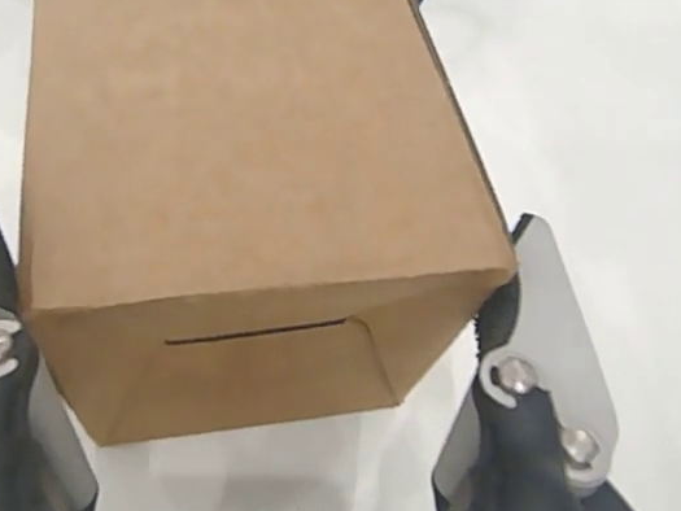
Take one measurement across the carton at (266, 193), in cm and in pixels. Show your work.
Actual size ~ 8.1 cm
Endpoints: (22, 222), (484, 168)
Size in the image = sqrt((484 - 22)**2 + (222 - 168)**2) = 465 px
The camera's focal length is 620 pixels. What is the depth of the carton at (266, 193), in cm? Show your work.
Depth = focal length * actual size / size in the image = 620 * 8.1 / 465 = 10.8 cm
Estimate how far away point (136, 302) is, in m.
0.10
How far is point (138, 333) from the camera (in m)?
0.10
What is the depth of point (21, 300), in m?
0.10
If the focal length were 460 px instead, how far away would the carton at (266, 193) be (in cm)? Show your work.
Depth = focal length * actual size / size in the image = 460 * 8.1 / 465 = 8.0 cm
